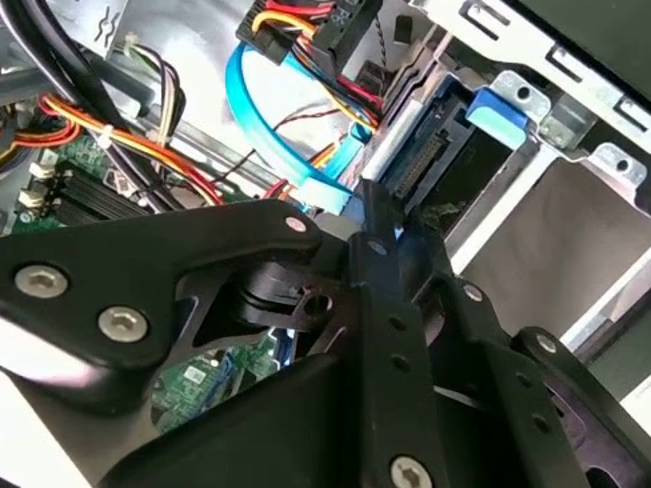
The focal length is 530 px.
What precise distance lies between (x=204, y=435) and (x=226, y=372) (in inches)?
11.85

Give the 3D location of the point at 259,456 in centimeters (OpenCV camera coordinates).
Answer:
(-0.8, 2.7, 6.6)

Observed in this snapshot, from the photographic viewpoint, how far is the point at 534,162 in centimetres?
15.1

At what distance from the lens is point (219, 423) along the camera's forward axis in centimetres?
6.9

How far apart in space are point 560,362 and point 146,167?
0.20 m

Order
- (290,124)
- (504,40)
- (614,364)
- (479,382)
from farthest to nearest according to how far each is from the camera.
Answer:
1. (290,124)
2. (614,364)
3. (504,40)
4. (479,382)

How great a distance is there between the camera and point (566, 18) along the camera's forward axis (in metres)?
0.12

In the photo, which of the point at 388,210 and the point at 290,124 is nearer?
the point at 388,210

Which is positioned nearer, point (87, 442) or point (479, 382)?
point (87, 442)

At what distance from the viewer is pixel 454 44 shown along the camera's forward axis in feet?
0.55

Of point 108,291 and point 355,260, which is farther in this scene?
point 355,260

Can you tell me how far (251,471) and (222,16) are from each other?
275mm

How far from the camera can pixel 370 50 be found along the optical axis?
280 millimetres

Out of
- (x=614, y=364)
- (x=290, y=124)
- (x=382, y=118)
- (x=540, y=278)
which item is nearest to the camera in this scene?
(x=614, y=364)

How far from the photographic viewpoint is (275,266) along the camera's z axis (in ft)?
0.34

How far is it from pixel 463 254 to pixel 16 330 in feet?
0.42

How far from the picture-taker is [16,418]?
6.9cm

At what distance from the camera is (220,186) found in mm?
332

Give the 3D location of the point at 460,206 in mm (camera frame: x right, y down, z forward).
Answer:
(42, -12, 160)

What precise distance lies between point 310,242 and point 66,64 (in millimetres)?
150

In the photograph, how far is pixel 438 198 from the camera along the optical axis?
16.0cm

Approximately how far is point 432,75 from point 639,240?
0.08 m

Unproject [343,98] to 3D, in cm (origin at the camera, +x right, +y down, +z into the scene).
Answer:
(0.7, -5.4, 19.6)
